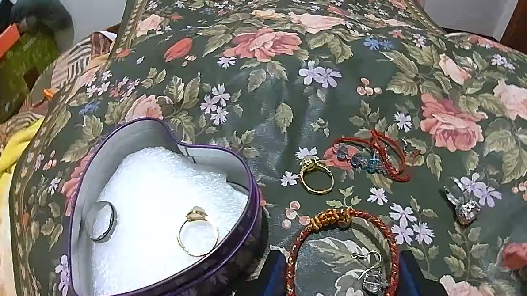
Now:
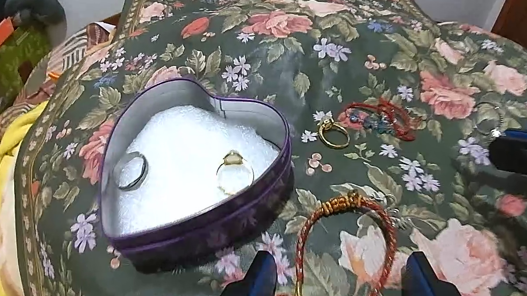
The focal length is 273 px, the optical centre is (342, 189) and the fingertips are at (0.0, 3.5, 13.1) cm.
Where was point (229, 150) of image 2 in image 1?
[193, 206]
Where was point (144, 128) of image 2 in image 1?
[115, 173]
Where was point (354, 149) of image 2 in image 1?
[338, 195]
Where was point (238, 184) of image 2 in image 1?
[202, 244]
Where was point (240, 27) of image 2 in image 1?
[222, 49]
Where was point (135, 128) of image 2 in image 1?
[107, 172]
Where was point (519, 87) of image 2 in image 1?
out of view
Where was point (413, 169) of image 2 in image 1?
[404, 218]
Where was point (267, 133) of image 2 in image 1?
[239, 180]
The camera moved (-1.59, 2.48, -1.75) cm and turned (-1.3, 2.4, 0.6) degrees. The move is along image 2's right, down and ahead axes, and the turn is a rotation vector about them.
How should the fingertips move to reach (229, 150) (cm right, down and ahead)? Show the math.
In image 1: (193, 206)
Lens distortion: too large to triangulate
Depth by eye ≈ 12.3 cm
Right of the camera ≈ -5.5 cm
Down from the camera ≈ -1.9 cm
From the fingertips = (right, down, depth) - fingertips = (-5.5, -1.9, 12.3) - (0.0, 3.5, 13.1) = (-5.5, -5.4, -0.8) cm
Would closing now pinch that exact spot? no
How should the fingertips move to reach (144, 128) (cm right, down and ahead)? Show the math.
In image 1: (115, 173)
Lens distortion: too large to triangulate
Depth by eye ≈ 12.3 cm
Right of the camera ≈ -11.4 cm
Down from the camera ≈ -3.5 cm
From the fingertips = (right, down, depth) - fingertips = (-11.4, -3.5, 12.3) - (0.0, 3.5, 13.1) = (-11.4, -7.0, -0.8) cm
Would closing now pinch that exact spot? no
